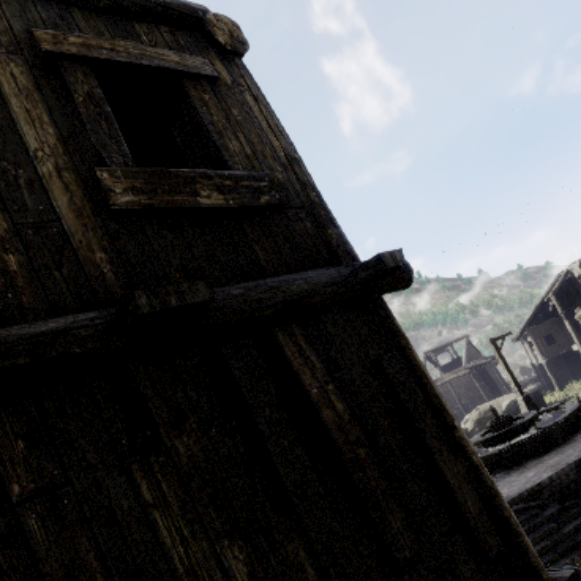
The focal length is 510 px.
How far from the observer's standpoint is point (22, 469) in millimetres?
2204

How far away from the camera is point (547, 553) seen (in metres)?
12.6

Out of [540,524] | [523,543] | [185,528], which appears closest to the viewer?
[185,528]

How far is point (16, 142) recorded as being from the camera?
3.13 metres

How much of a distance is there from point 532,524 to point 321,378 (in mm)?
13341

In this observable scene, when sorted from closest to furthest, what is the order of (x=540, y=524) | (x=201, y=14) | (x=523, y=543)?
(x=523, y=543)
(x=201, y=14)
(x=540, y=524)

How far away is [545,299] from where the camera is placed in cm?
4162

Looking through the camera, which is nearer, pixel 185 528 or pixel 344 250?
pixel 185 528

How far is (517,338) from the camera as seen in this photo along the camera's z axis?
43896 millimetres

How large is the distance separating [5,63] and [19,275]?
5.04 ft

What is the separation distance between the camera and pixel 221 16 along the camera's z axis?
4782 millimetres

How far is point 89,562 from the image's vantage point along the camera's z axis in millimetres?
2131

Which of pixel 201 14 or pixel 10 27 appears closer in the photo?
pixel 10 27

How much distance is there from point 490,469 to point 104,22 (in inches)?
756

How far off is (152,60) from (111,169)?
118 cm

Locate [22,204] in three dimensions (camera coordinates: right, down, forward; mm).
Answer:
(-1478, -460, 2941)

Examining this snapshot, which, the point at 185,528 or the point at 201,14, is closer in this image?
the point at 185,528

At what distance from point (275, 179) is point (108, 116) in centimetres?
129

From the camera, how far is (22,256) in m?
2.78

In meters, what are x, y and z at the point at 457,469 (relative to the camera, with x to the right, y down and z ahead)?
(1.21, 1.31, 3.50)

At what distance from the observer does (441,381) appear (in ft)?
156

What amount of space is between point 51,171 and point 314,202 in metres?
1.96

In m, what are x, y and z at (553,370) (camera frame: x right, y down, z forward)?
(23.06, 7.08, 42.68)
